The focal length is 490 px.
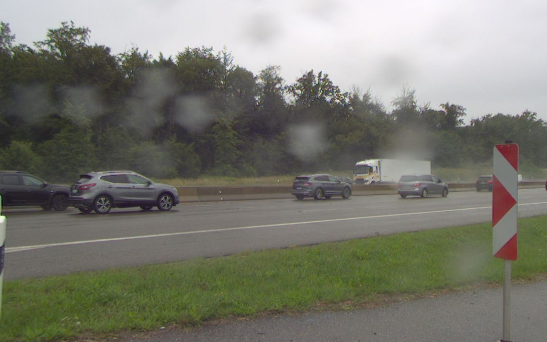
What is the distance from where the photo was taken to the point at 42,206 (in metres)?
20.5

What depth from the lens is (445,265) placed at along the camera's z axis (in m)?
7.51

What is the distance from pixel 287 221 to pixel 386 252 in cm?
430

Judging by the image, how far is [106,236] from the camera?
959 cm

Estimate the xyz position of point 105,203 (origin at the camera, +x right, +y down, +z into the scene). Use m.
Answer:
(-6.36, 1.21, 18.63)

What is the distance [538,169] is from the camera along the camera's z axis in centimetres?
435

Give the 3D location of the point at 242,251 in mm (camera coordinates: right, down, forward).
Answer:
(-486, 1181, 7593)

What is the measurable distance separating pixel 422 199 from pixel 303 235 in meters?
4.26

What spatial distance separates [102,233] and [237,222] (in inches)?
138

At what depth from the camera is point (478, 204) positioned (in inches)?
181

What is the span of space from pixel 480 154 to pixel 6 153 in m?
70.7

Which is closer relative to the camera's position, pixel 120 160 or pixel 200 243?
pixel 200 243

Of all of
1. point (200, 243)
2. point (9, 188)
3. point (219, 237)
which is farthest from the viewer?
point (9, 188)

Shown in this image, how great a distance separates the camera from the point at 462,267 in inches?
297

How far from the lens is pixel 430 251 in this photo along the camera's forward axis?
8.79 meters

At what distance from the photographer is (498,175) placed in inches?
178

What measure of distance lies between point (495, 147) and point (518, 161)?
0.75 feet

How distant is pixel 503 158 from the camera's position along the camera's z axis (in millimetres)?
4490

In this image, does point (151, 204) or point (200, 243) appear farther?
point (151, 204)

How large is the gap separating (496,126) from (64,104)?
71.2m

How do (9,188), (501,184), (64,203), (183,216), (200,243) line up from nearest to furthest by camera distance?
1. (501,184)
2. (200,243)
3. (183,216)
4. (64,203)
5. (9,188)

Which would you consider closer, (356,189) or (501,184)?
(501,184)

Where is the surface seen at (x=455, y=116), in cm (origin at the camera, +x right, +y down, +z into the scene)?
(172, -49, 470)
